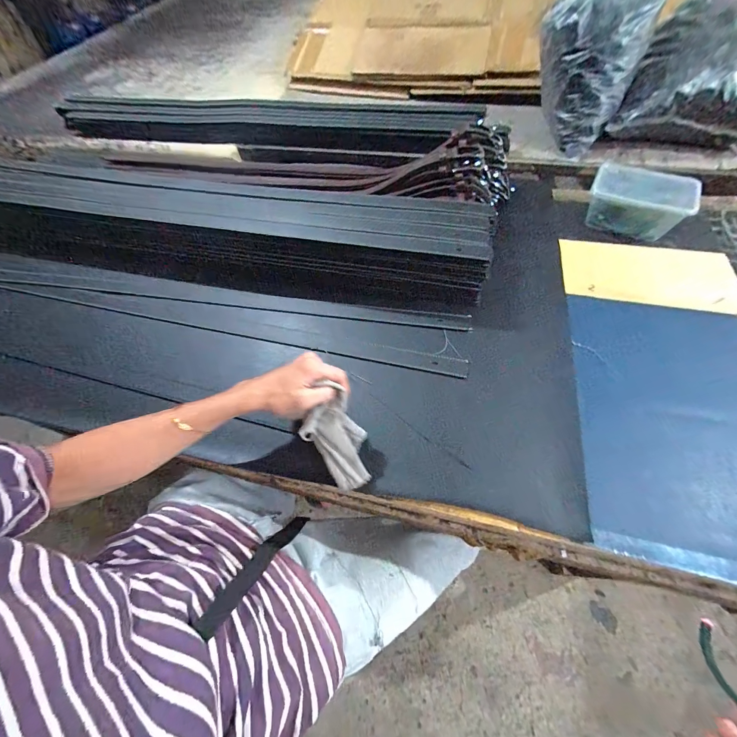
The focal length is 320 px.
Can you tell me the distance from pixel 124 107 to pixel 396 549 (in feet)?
4.83

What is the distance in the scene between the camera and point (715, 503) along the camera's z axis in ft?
1.25

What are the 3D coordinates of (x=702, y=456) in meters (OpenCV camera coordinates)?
(0.430, 0.113, 0.409)

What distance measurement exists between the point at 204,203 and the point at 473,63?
3.447 feet

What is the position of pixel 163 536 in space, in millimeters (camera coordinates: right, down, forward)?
(-268, 220, 417)

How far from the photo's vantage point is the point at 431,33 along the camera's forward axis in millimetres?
997

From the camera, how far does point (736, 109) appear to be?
661 millimetres

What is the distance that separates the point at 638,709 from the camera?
837 millimetres

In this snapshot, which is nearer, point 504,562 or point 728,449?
point 728,449

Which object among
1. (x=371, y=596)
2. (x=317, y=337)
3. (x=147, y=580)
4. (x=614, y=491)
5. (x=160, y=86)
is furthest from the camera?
(x=160, y=86)

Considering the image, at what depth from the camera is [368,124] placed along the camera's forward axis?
32.22 inches

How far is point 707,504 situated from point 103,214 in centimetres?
108.4

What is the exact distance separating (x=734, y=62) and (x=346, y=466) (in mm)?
1090

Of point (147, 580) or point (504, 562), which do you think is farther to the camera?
point (504, 562)

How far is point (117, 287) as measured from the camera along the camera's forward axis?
65.5cm

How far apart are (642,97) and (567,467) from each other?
82.6 cm

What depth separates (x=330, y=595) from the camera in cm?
43.7

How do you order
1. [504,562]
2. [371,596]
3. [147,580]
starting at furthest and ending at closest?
1. [504,562]
2. [371,596]
3. [147,580]

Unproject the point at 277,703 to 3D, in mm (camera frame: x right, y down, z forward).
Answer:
(-97, 357, 338)

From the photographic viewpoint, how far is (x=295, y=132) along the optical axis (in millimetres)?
882

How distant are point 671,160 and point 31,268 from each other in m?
1.45

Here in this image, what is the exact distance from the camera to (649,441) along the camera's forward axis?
1.393ft
